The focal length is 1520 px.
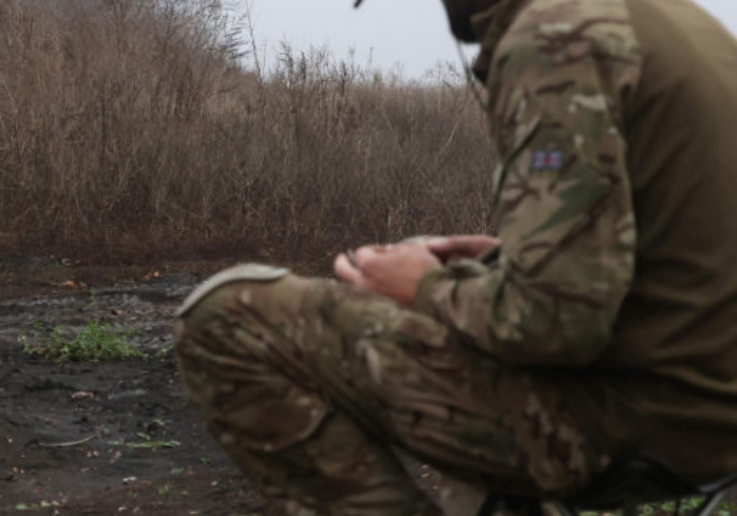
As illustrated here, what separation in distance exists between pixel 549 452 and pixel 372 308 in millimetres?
446

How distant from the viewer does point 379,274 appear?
3061 mm

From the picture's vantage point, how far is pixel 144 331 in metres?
11.1

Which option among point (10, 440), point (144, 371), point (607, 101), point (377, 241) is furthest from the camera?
point (377, 241)

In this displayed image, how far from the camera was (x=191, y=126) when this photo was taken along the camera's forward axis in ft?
50.8

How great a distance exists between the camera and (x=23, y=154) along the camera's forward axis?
14871 millimetres

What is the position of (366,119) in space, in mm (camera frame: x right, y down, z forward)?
(-26, -1456, 16011)

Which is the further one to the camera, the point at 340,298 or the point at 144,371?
the point at 144,371

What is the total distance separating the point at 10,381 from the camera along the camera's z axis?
9.67 metres

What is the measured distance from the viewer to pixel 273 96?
628 inches

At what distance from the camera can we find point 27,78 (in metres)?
15.9

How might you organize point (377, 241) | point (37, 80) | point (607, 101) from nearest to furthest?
point (607, 101)
point (377, 241)
point (37, 80)

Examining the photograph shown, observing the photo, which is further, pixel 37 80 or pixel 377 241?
pixel 37 80

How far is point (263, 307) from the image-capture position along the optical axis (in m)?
3.08

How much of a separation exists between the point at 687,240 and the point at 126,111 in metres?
12.9

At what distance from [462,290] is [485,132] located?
43.7ft

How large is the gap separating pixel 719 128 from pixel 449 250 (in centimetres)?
65

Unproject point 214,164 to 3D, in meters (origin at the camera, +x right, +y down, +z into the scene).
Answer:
(-1.53, -0.94, 15.05)

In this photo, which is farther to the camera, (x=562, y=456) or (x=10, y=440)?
(x=10, y=440)

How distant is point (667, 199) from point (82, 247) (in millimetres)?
11868

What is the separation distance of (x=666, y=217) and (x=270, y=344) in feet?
2.69

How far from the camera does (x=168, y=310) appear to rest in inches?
464

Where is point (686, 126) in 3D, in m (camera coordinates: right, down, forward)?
(0.59, -0.24, 2.85)
